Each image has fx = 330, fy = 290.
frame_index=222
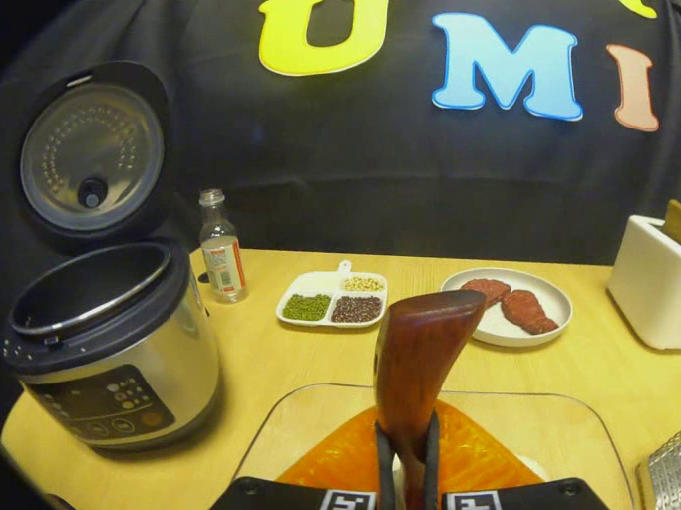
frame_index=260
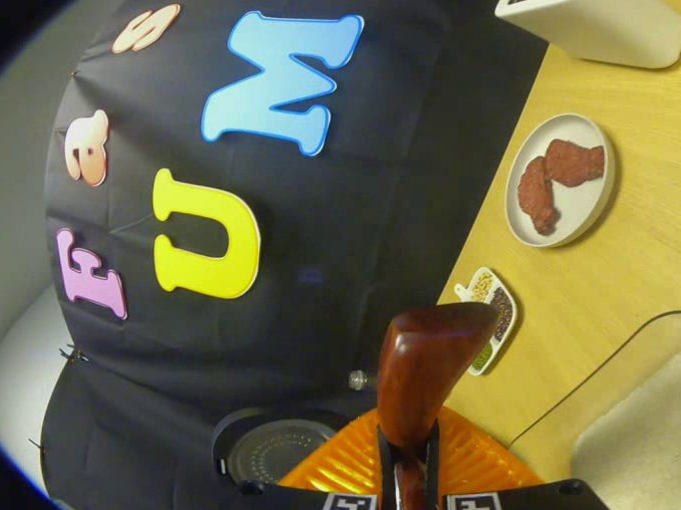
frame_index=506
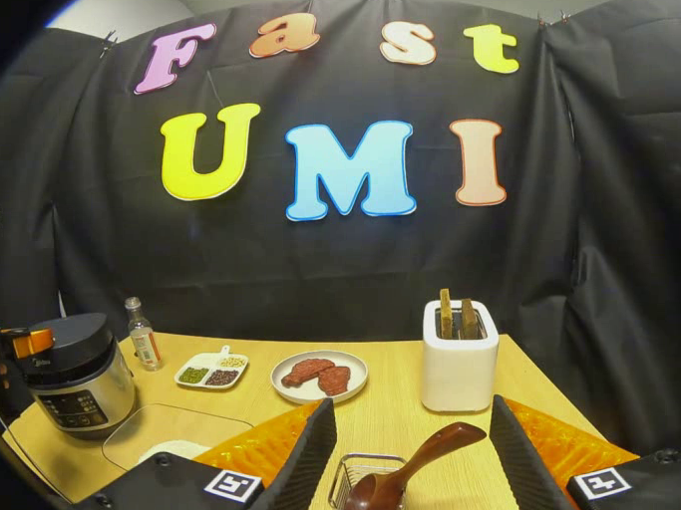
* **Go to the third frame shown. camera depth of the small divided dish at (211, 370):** 67 centimetres
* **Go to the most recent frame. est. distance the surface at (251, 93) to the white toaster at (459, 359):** 101 centimetres
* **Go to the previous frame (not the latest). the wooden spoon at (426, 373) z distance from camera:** 8 centimetres
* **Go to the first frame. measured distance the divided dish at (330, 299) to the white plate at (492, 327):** 25 centimetres
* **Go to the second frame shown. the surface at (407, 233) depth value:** 73 centimetres
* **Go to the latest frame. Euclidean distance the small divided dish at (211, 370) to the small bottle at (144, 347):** 19 centimetres
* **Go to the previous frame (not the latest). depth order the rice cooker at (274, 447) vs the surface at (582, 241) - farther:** the rice cooker at (274, 447)
